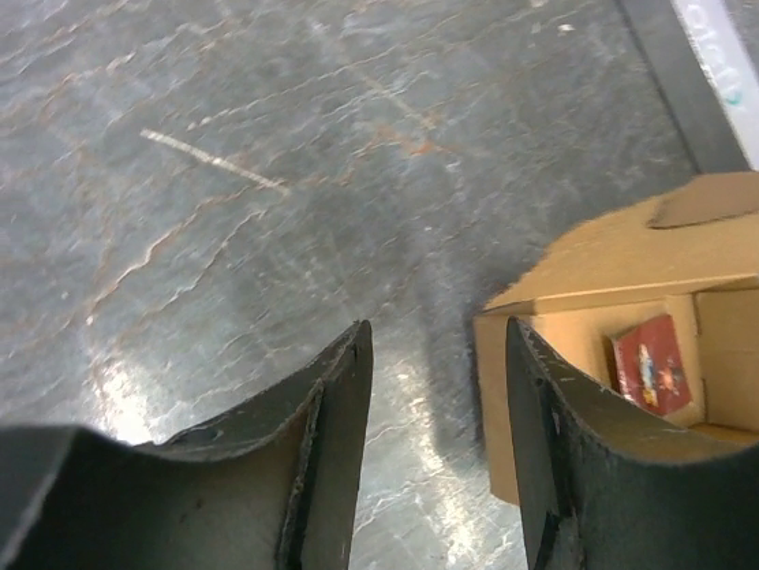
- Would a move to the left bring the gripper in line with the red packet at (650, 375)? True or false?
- False.
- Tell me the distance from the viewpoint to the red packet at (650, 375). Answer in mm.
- 325 mm.
